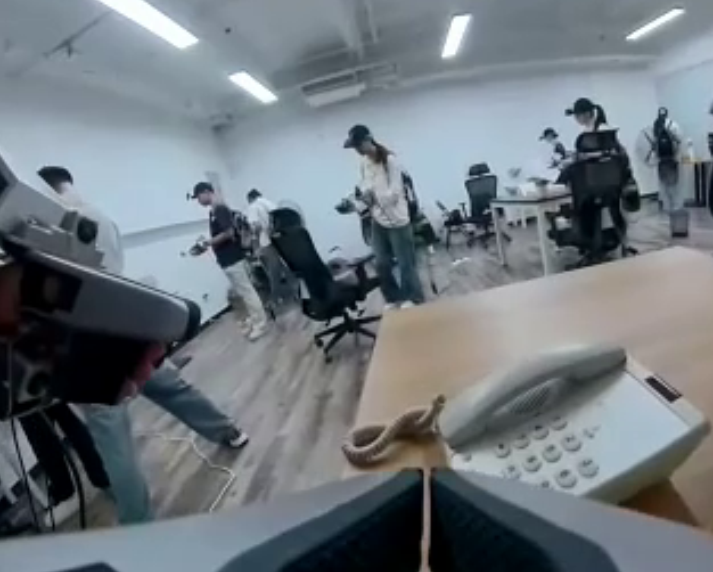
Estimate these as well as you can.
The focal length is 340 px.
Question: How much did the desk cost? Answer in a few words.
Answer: Can't tell from the photo.

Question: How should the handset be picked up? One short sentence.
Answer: Grip it around the middle and lift gently so the coiled cord doesn't snag.

Question: Range to the spot at (224, 156)?
Answer: About 552 cm.

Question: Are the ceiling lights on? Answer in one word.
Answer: Yes

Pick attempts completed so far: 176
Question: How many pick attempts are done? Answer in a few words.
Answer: 176 pick attempts

